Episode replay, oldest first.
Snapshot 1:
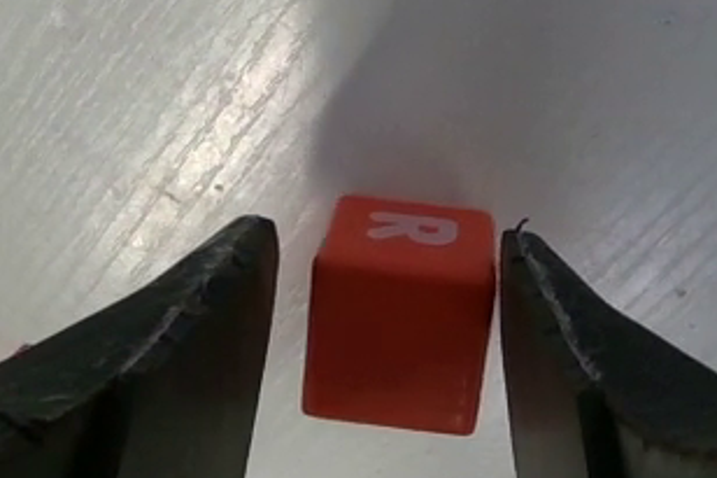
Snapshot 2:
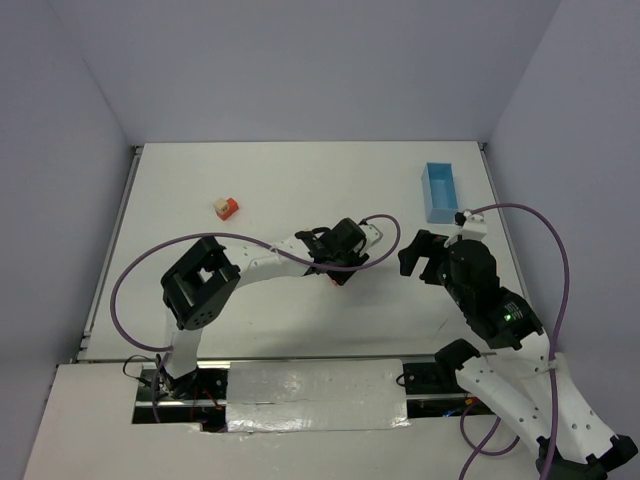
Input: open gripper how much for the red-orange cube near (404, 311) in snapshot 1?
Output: ~0.028 meters.
